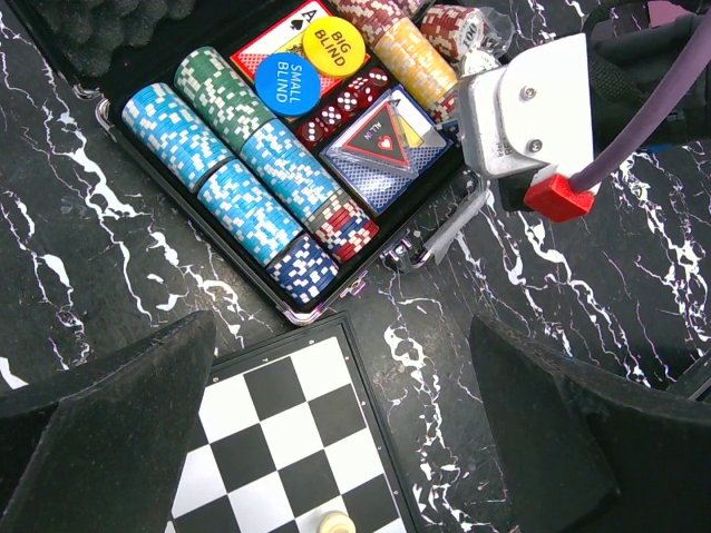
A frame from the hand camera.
What's nearer the camera in this picture, pixel (137, 386) or pixel (268, 357)?
pixel (137, 386)

depth of pixel (282, 96)
12.7 in

Tell me the distance from the viewpoint to pixel (363, 308).
13.9 in

Give the depth of pixel (311, 415) relative to the camera.
12.2 in

